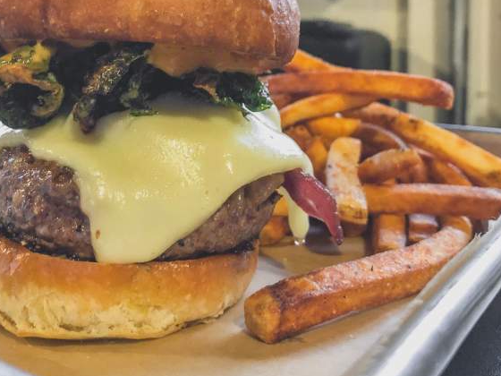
The melted cheese near (151,169) sits 28.3 cm from the camera.
The camera is separated from the charred brussels sprout leaf near (19,87) by 29.0 cm.
As the crow flies, the melted cheese near (151,169) to the french fry near (349,286) is 7.0 cm.
The camera is separated from the french fry near (349,286) by 29.7 cm.
The distance between the lens and point (225,263) is 29.6 cm.
The distance from the camera to point (229,63) is 30.1 cm.
